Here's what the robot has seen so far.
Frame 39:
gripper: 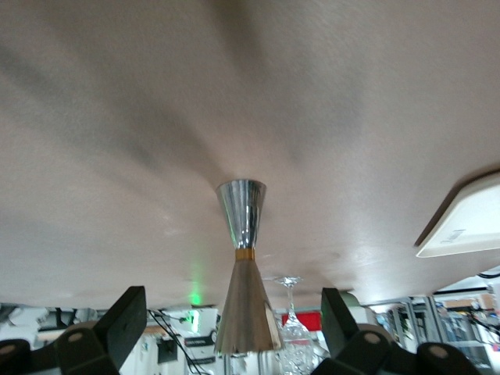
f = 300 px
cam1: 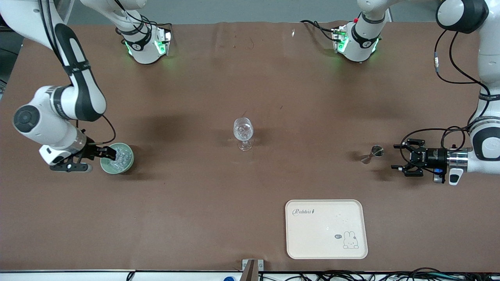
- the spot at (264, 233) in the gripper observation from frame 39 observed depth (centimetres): 35.0
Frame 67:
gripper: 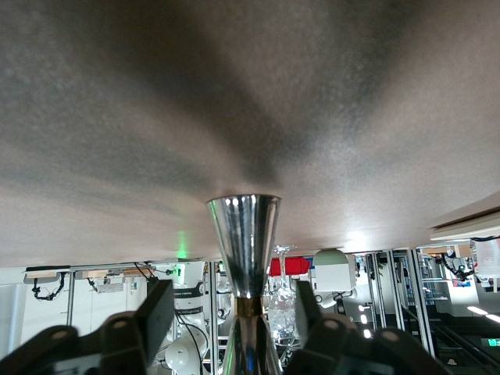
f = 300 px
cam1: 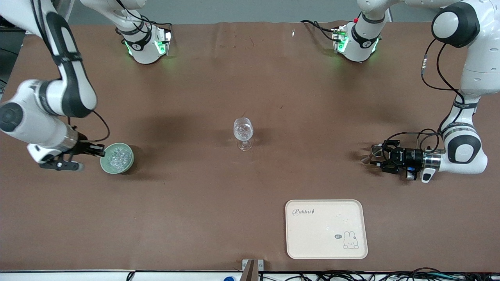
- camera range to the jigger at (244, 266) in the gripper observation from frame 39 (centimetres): 21.4
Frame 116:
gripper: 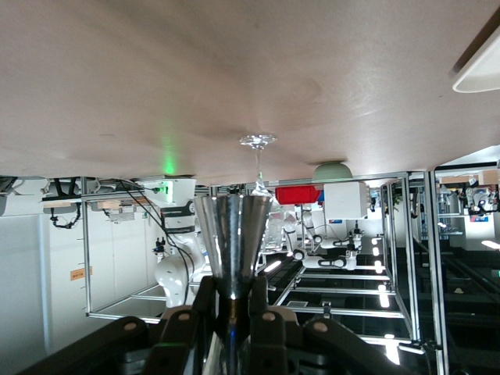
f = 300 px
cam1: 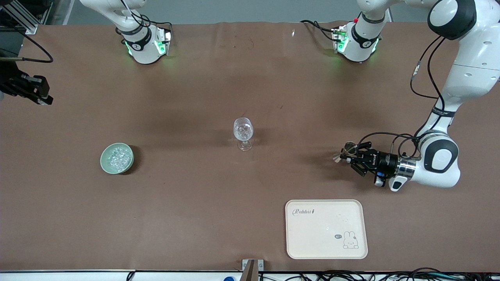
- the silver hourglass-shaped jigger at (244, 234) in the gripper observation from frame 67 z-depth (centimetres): 14.8
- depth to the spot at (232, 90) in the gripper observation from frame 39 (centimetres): 14.0
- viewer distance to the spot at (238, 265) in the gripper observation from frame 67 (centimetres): 15.0
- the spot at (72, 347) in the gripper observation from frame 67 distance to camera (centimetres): 10.2
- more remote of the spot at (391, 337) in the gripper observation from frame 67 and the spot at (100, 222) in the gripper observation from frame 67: spot at (100, 222) in the gripper observation from frame 67
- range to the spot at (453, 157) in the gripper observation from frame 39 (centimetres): 21.6
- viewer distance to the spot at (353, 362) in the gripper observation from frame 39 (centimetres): 8.9
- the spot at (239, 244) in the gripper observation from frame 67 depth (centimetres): 14.9
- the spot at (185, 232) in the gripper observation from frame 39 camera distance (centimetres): 32.6
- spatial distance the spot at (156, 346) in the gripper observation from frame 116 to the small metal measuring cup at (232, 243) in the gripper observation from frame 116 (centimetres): 5.7
